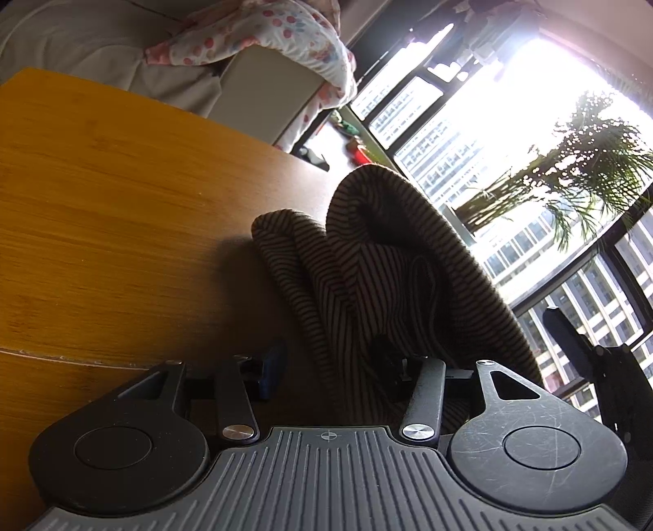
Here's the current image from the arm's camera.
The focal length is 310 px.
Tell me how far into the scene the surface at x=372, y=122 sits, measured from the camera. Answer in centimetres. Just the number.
328.6
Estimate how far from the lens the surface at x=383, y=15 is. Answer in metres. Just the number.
0.859
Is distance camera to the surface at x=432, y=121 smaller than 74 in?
no
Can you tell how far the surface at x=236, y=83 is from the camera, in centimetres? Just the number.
59.9
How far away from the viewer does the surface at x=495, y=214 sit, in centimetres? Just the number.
174.0
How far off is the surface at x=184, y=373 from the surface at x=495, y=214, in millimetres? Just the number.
2039
